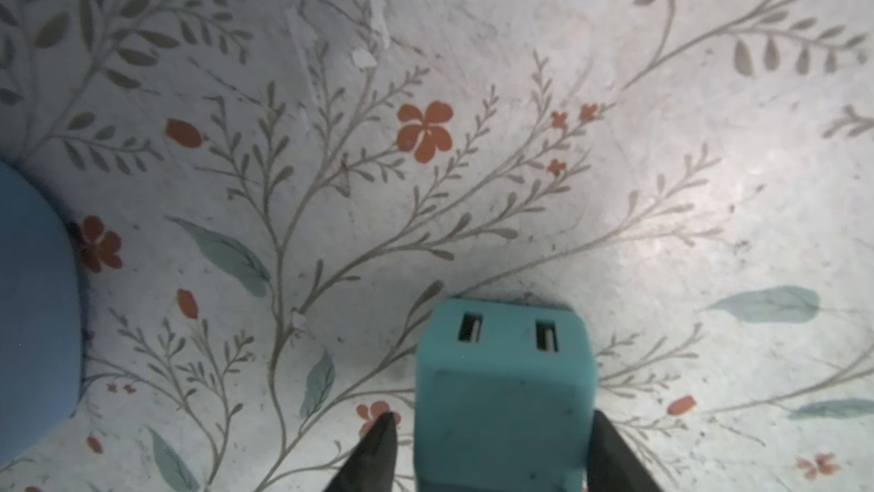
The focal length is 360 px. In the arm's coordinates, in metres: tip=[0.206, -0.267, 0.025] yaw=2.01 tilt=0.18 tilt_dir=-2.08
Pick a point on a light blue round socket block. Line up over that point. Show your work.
Light blue round socket block: pixel (505, 399)
Going straight down, the gripper lands at: (486, 435)
Error right in the image ~ 0.005 m
Error up in the image ~ 0.021 m
Image right, in the arm's axes = (cos(yaw), sin(yaw)) = (cos(2.01), sin(2.01)) = (-0.425, 0.905)
Image up, in the arm's axes = (-sin(yaw), cos(yaw)) = (-0.905, -0.425)
Move = error right * image right + error up * image up = 0.005 * (-0.425, 0.905) + 0.021 * (-0.905, -0.425) = (-0.021, -0.004) m
New position = tip + move = (0.206, -0.267) + (-0.021, -0.004) = (0.185, -0.271) m
Length of the move = sqrt((-0.021)**2 + (-0.004)**2) = 0.021 m
Lined up before the move (within 0.02 m)? 0.021 >= 0.02, so no
